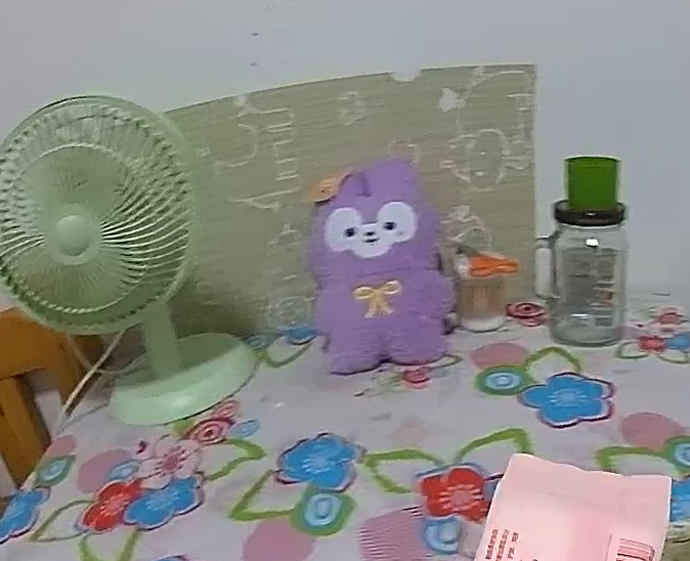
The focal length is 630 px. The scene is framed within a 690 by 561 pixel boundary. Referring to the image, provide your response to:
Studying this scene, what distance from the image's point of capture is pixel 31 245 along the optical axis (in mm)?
510

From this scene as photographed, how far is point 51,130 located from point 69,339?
33.6 cm

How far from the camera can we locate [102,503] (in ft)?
1.630

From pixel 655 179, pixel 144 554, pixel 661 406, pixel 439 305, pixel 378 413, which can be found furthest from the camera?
pixel 655 179

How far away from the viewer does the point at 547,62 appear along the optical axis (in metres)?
0.647

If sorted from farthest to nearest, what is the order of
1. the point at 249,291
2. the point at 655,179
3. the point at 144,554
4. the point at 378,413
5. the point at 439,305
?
the point at 249,291
the point at 655,179
the point at 439,305
the point at 378,413
the point at 144,554

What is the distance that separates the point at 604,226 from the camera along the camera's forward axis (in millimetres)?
557

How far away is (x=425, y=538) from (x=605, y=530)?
0.290 m

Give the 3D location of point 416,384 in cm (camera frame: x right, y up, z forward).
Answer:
(6.6, -9.7, 57.9)

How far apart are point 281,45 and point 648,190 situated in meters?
0.451

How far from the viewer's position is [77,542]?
448 mm

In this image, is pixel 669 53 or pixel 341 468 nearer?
pixel 341 468

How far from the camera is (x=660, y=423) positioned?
0.448m

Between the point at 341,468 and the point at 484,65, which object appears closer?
the point at 341,468

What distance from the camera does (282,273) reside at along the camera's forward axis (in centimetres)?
75.2

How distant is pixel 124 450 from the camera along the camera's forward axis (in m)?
0.572

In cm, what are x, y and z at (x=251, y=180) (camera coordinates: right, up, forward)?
(-11.1, 11.7, 72.1)

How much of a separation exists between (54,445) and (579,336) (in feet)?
1.843

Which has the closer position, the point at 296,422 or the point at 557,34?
the point at 296,422

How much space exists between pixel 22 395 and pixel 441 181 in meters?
0.619

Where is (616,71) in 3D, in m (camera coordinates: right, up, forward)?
(0.281, 0.250, 0.640)

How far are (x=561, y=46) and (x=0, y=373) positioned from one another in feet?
2.619

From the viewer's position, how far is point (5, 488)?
865 mm
